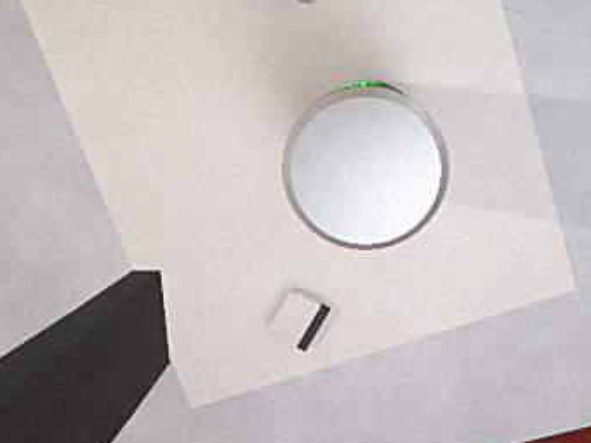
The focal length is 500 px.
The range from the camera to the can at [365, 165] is 19 cm.
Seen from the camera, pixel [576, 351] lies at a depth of 33 cm.
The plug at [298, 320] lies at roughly 34 cm from the camera.
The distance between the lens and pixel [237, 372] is 37 cm.
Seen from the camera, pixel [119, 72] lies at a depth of 32 cm.
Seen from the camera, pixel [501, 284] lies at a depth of 32 cm.
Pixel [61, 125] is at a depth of 33 cm.
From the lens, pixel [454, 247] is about 32 cm away.
